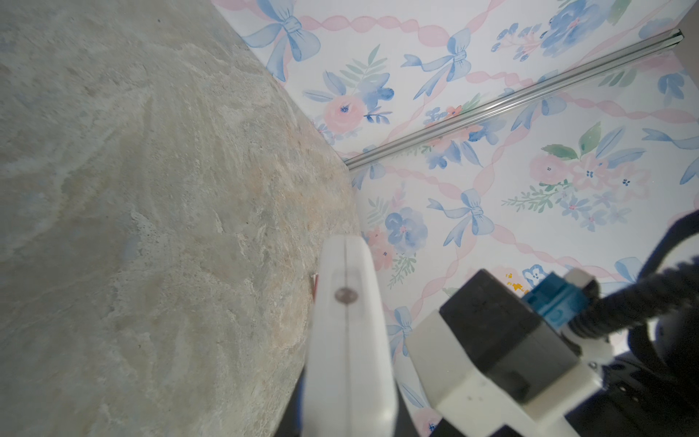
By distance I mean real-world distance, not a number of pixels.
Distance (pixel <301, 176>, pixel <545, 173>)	71 centimetres
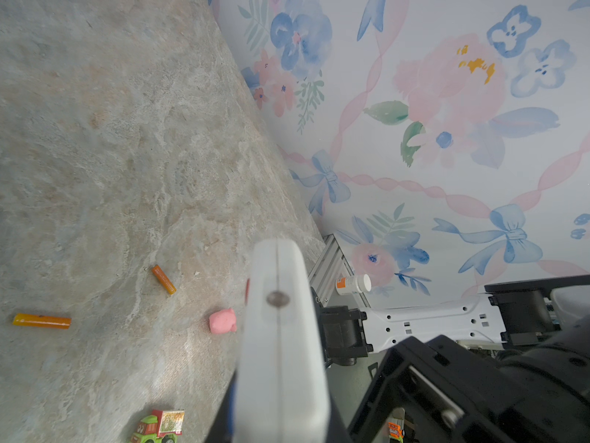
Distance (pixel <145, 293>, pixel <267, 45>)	58 centimetres
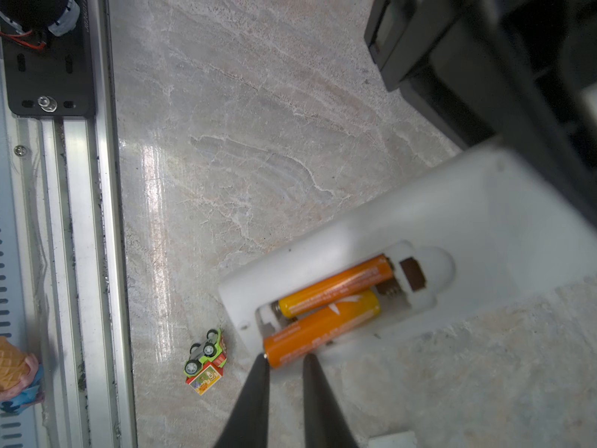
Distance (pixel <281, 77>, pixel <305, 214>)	15 centimetres
